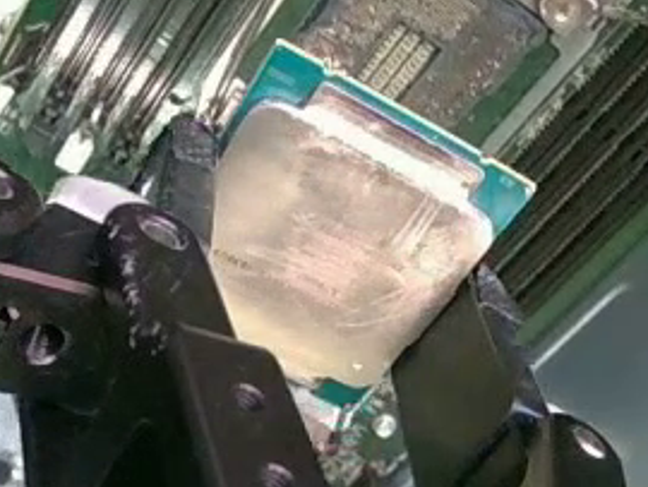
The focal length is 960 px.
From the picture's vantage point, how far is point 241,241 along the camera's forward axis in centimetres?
14.3

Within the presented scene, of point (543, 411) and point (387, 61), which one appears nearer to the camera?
point (543, 411)

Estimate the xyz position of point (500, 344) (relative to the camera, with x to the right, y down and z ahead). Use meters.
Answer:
(0.025, 0.015, 0.137)

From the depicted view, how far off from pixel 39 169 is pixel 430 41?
0.362ft

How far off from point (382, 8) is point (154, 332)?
0.162m

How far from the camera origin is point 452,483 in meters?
0.129

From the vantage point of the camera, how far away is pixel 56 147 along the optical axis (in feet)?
0.781

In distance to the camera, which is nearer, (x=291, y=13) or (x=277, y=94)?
(x=277, y=94)

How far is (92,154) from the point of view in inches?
9.54

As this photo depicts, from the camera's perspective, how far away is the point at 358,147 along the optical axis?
13.6cm

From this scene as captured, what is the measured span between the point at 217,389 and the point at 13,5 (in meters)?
0.182

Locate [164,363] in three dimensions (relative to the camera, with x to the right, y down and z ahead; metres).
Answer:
(-0.015, 0.011, 0.087)

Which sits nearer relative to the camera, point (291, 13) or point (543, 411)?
point (543, 411)

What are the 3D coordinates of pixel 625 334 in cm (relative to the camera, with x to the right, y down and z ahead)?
(8.3, 2.5, 26.7)

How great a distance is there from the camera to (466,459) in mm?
129

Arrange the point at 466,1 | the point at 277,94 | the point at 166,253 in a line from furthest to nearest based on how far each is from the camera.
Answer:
1. the point at 466,1
2. the point at 277,94
3. the point at 166,253

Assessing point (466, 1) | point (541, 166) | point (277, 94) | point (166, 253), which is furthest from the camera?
point (541, 166)

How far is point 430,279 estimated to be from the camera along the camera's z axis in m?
0.147

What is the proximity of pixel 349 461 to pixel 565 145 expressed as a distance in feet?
0.422

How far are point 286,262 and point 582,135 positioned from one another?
13.9 cm

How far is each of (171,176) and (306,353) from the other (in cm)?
4.0

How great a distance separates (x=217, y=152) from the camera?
0.469 feet

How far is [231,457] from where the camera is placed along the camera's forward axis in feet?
0.251
